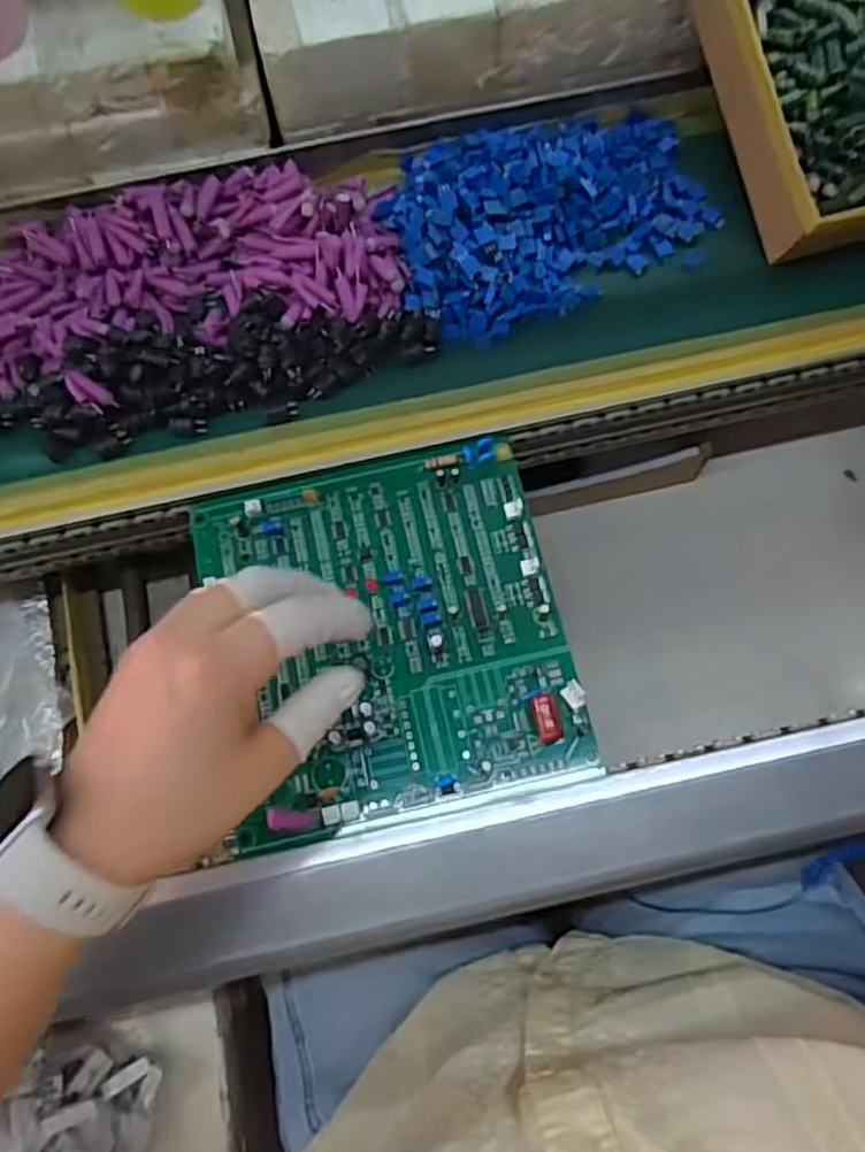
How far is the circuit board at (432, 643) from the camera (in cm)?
40.3
